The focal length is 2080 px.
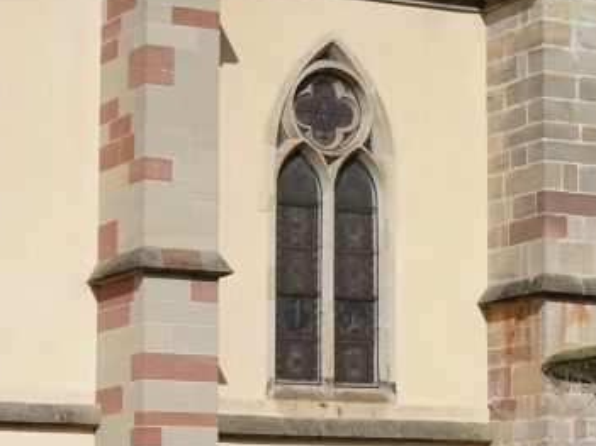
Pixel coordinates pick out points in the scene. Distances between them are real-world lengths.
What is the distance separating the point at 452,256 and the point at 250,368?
2.71 metres

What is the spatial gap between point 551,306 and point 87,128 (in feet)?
16.2

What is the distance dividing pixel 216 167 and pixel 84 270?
66.4 inches

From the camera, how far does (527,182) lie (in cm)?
2135

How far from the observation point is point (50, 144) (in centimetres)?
1989

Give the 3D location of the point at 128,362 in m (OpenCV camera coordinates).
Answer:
(-1.54, 1.27, 18.92)

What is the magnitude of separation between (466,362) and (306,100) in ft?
10.4

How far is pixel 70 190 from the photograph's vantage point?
1992 cm

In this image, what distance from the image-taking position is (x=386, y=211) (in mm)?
21534

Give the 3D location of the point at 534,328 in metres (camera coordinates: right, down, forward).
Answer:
(2.38, 1.06, 20.95)

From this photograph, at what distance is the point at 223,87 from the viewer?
20633 mm

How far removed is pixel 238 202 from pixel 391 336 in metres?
2.19

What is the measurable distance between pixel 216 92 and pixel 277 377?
3.05 meters

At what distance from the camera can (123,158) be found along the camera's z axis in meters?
19.5

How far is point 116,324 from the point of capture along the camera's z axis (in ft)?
63.2

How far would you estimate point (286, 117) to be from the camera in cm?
2107

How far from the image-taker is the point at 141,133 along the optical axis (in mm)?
19096

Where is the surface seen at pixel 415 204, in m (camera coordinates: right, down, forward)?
(1.22, -0.19, 21.67)
